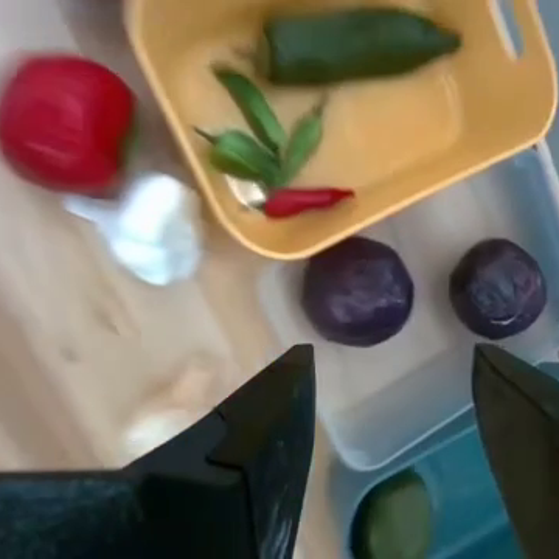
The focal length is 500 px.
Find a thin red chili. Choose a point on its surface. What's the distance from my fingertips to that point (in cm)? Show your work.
Where the fingertips would meet: pixel (397, 369), depth: about 10.9 cm
Thin red chili: pixel (294, 201), depth: about 30.7 cm
Ahead = object depth - fingertip depth = 30.7 - 10.9 = 19.8 cm
Right of the fingertips: about -4.4 cm
Down from the fingertips: about -6.9 cm
Straight-line distance = sqrt(ahead^2 + right^2 + down^2) = sqrt(19.8^2 + (-4.4)^2 + (-6.9)^2) = 21.4 cm
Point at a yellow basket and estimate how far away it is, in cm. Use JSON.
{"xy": [424, 126], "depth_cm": 34.0}
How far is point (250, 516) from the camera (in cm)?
6.1
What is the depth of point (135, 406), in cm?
29.7
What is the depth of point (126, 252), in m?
0.249
